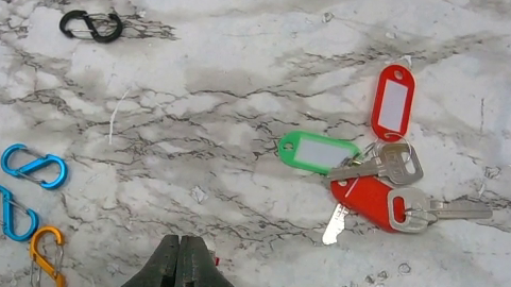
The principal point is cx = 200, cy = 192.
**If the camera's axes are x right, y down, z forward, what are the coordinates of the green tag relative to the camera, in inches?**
[2.5, -0.9, 9.7]

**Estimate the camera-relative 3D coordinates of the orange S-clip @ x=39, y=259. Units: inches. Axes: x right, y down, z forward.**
[-3.9, 1.7, 10.2]

